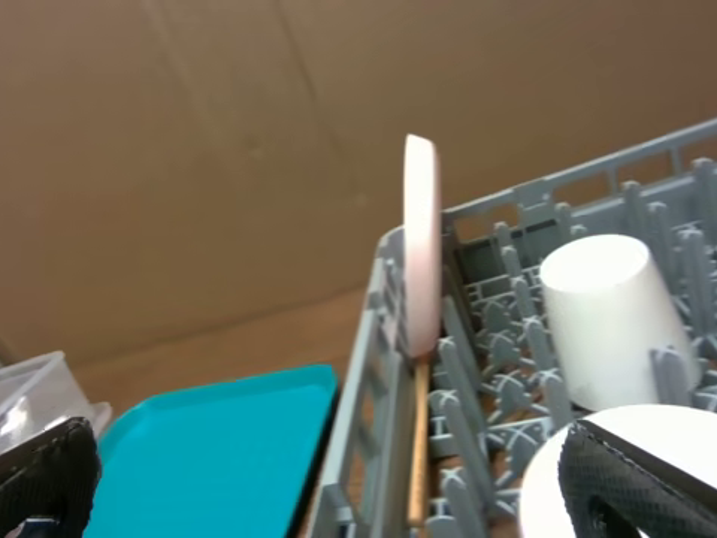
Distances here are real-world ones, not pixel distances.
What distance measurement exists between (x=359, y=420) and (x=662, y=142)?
357mm

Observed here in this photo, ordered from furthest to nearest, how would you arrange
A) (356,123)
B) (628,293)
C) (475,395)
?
(356,123) → (475,395) → (628,293)

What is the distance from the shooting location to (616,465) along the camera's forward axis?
79mm

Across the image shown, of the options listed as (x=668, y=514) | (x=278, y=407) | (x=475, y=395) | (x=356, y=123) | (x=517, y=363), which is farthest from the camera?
(x=356, y=123)

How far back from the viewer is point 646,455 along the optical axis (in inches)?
3.10

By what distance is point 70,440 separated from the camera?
0.270 feet

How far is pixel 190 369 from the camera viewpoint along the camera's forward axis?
65.6 centimetres

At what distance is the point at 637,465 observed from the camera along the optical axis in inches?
2.97

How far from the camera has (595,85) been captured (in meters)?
0.52

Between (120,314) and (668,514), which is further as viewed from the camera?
(120,314)

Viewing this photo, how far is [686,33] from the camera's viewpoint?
1.596 feet

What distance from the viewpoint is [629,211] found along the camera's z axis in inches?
16.56

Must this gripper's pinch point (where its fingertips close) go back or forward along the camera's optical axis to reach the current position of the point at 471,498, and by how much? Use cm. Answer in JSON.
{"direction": "forward", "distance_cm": 12.3}

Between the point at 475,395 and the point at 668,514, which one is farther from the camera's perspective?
the point at 475,395

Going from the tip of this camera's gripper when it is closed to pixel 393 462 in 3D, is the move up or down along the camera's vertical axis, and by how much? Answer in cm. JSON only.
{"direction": "down", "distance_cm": 8.3}

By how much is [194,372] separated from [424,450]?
0.41m

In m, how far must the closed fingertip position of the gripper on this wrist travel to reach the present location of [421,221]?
0.24

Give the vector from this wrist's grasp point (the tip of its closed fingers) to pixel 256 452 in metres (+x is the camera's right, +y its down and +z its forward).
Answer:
(-0.087, 0.132, 0.340)

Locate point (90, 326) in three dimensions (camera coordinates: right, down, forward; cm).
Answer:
(-45.8, 9.8, 79.5)

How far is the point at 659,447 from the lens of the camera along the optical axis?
188 millimetres

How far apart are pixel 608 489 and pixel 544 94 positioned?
20.59 inches

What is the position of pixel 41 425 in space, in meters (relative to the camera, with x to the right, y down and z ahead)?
(-0.399, 0.196, 0.580)

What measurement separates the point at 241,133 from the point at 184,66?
102 mm

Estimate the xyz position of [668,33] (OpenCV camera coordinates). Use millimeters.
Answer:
(302, -230, 489)

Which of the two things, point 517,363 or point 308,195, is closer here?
point 517,363

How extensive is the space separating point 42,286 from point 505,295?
0.73m

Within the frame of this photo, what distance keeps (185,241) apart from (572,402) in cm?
55.2
